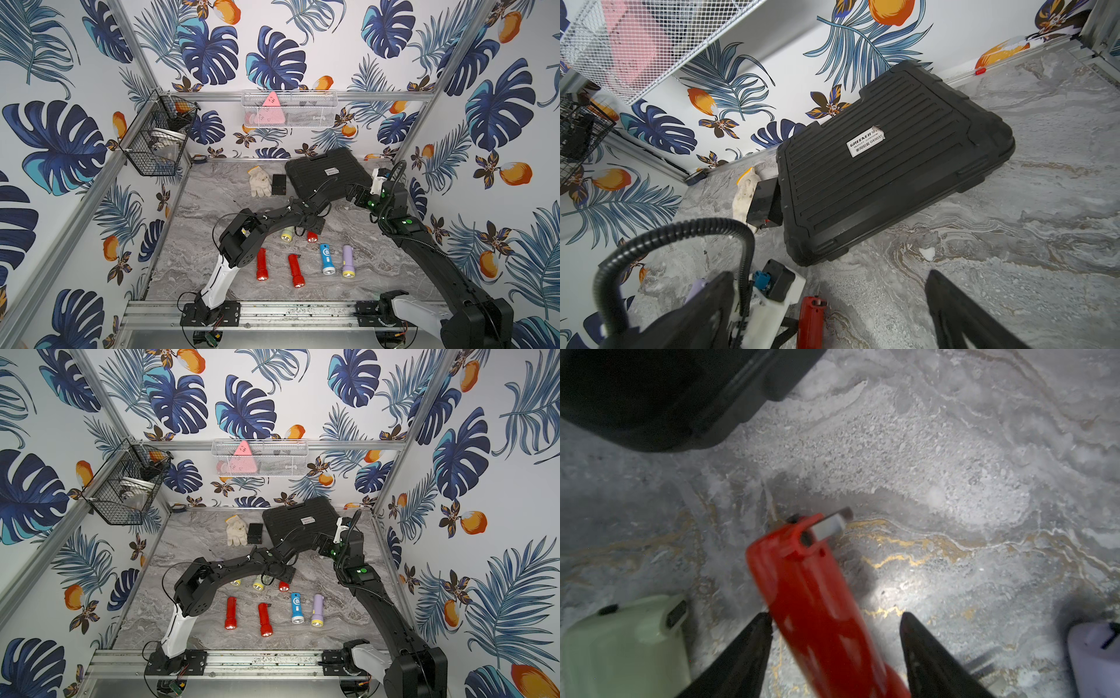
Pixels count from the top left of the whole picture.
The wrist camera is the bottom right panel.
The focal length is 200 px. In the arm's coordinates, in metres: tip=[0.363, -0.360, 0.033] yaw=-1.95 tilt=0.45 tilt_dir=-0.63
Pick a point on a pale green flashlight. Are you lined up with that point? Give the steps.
Pale green flashlight: at (621, 645)
Going straight down, the gripper lands at: (835, 624)
Gap right in the image ≈ -0.086 m
Gap up in the image ≈ 0.003 m
Image right, in the arm's axes = (cos(yaw), sin(yaw)) = (cos(-1.95), sin(-1.95)) = (-0.370, -0.929)
Image up, in the arm's axes = (-sin(yaw), cos(yaw)) = (0.929, -0.370)
Move = gap right * image right + gap up * image up = -0.086 * (-0.370, -0.929) + 0.003 * (0.929, -0.370) = (0.035, 0.079) m
Goal = tip + move = (0.363, -0.360) + (0.035, 0.079) = (0.398, -0.281) m
Length of the move = sqrt(0.035^2 + 0.079^2) = 0.086 m
Lined up (within 0.02 m)? 0.086 >= 0.02, so no
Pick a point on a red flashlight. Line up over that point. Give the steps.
Red flashlight: at (816, 605)
Going straight down, the gripper lands at: (835, 624)
Gap right in the image ≈ -0.009 m
Gap up in the image ≈ 0.018 m
Image right, in the arm's axes = (cos(yaw), sin(yaw)) = (cos(-1.95), sin(-1.95)) = (-0.370, -0.929)
Image up, in the arm's axes = (-sin(yaw), cos(yaw)) = (0.929, -0.370)
Move = gap right * image right + gap up * image up = -0.009 * (-0.370, -0.929) + 0.018 * (0.929, -0.370) = (0.020, 0.002) m
Goal = tip + move = (0.363, -0.360) + (0.020, 0.002) = (0.383, -0.358) m
Length of the move = sqrt(0.020^2 + 0.002^2) = 0.02010 m
Lined up before the move (within 0.02 m)? 0.02010 >= 0.02, so no
